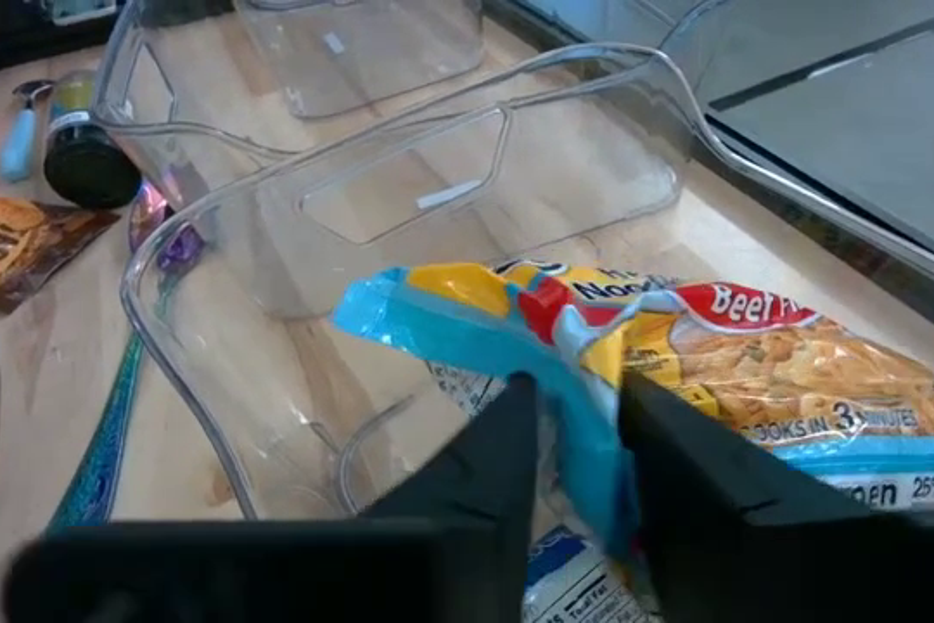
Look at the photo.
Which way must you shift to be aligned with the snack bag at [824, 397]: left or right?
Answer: Confirmed: right.
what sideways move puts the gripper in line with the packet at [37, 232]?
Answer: 11.4 inches to the left or so.
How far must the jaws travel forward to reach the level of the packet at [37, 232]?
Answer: About 8.3 inches.
